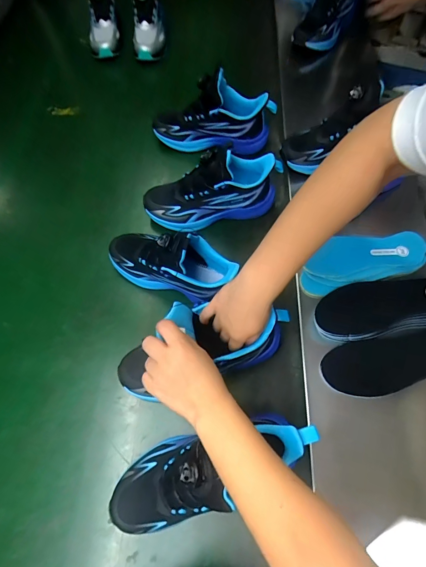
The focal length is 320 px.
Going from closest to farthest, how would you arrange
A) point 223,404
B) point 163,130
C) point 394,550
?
point 223,404
point 394,550
point 163,130

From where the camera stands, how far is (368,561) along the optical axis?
8.77 inches

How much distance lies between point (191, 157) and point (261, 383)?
492 millimetres

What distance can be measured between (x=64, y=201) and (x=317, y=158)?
20.63 inches

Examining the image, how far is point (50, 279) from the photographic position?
0.56 m

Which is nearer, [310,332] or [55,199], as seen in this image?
[310,332]

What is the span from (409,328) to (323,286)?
0.14m

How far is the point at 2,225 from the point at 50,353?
0.973 feet

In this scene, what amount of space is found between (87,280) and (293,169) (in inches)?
17.09

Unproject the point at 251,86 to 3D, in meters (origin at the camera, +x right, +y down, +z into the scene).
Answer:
(0.123, -0.635, 1.007)

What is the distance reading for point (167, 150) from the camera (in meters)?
0.69

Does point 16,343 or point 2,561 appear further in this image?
point 16,343

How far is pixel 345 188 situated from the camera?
0.29 m

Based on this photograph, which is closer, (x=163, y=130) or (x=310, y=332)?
(x=310, y=332)

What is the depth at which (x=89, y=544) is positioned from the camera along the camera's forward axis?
0.40 m

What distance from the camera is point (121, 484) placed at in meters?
0.39

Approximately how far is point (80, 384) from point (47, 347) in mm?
88

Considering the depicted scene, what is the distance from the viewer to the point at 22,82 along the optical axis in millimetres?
816

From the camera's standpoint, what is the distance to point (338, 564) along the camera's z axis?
21.7 cm

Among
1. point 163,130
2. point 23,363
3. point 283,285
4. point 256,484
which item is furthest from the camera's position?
point 163,130

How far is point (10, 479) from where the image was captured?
0.44 metres

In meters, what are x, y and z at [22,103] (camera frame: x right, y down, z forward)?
(-0.488, -0.461, 0.801)

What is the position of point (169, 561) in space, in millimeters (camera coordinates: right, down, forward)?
(-53, 345, 394)
